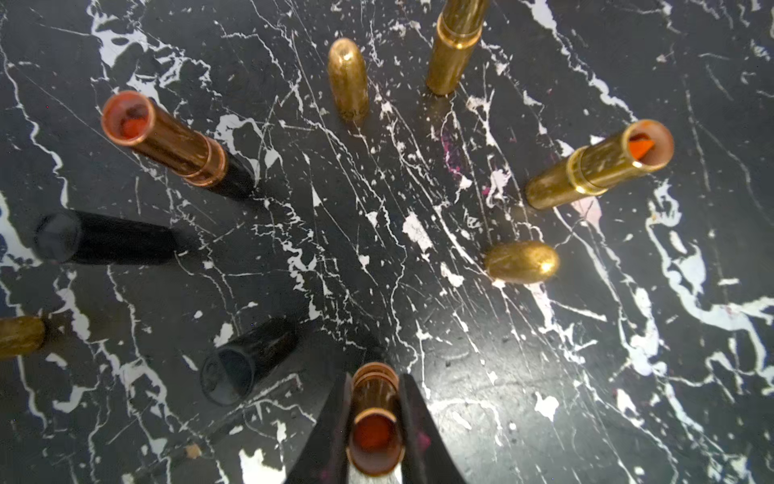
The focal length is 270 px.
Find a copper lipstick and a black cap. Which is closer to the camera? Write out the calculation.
Copper lipstick: at (373, 422), depth ≈ 7.8 cm
Black cap: at (247, 361), depth ≈ 10.2 cm
Compare the depths: 7.8 < 10.2
Closer: copper lipstick
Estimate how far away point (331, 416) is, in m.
0.070
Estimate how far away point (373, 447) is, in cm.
7.5
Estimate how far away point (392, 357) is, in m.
0.136
